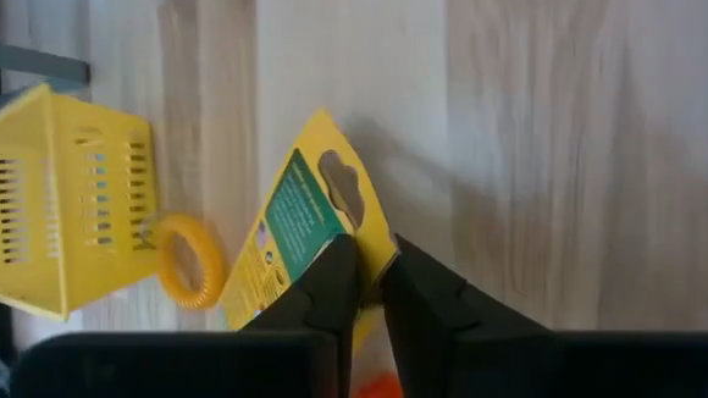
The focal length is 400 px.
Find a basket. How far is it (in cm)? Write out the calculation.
Position in the image: (61, 149)
Endpoints: (58, 94), (73, 309)
Apparent span = √((73 - 58)² + (309 - 94)²) = 216 px
Real span ≈ 10.1 cm
Distance = focal length · real span / apparent span = 400 · 10.1 / 216 = 18.7 cm
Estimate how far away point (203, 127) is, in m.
0.20
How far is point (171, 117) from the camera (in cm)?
21.9
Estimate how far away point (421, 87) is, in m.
0.13
